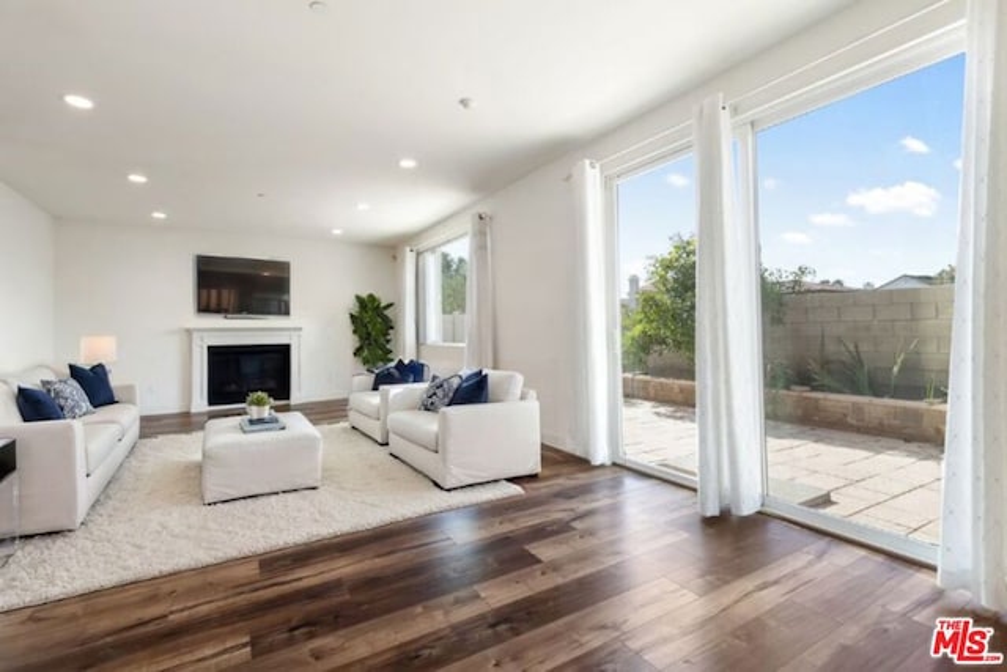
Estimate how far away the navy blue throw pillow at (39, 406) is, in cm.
313.5
